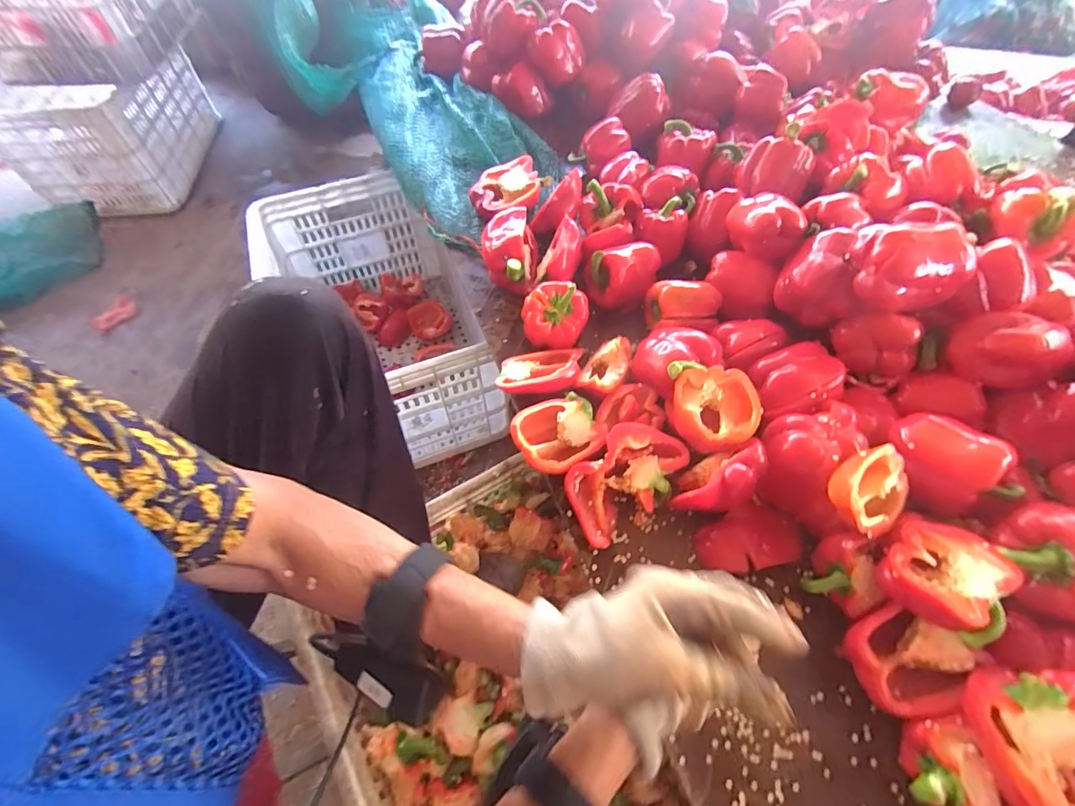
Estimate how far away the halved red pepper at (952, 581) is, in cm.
39.8
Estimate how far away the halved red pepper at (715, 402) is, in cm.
48.5
